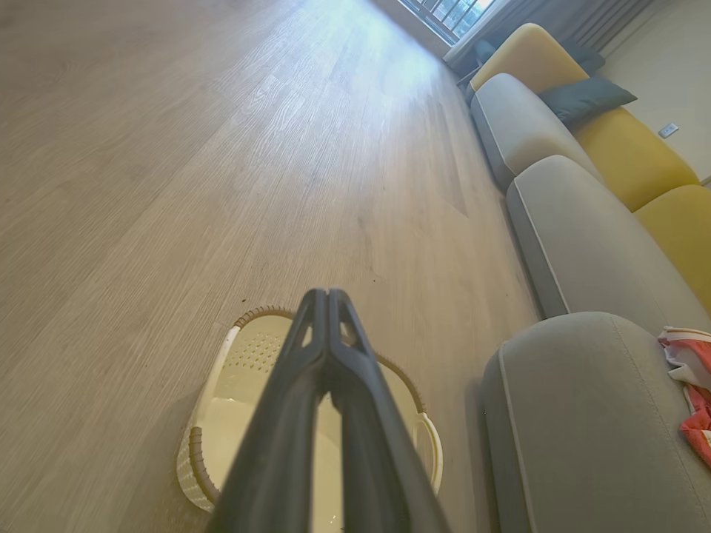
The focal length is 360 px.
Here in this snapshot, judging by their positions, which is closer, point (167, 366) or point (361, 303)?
point (167, 366)

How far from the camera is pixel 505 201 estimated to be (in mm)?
1825

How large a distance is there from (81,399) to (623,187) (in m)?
2.348

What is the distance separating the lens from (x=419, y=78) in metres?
2.394

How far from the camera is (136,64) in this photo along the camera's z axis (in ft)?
2.669

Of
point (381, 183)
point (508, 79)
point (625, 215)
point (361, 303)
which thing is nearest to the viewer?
point (361, 303)

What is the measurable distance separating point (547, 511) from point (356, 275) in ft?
1.778

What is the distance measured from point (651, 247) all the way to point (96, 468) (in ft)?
5.627

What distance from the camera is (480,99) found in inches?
99.75

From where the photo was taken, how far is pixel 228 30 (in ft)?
3.871

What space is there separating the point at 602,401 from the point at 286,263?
594 mm

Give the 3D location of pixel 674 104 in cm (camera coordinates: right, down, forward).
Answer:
(207.5, -105.5, 234.3)

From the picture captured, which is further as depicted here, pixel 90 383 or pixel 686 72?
pixel 686 72

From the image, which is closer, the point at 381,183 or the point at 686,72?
the point at 381,183

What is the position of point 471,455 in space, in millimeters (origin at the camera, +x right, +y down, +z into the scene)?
(230, 379, 742)

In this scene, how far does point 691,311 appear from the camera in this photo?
1.094m

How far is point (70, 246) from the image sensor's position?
50.3 centimetres

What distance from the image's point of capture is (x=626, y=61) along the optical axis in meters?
2.889

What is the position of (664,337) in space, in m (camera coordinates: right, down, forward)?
(0.542, 0.126, 0.650)

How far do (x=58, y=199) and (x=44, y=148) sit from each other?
0.373 ft

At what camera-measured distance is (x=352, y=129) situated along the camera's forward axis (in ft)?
4.292

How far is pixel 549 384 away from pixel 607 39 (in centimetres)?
388.8

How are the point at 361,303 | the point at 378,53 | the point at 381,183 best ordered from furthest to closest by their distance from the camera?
the point at 378,53
the point at 381,183
the point at 361,303
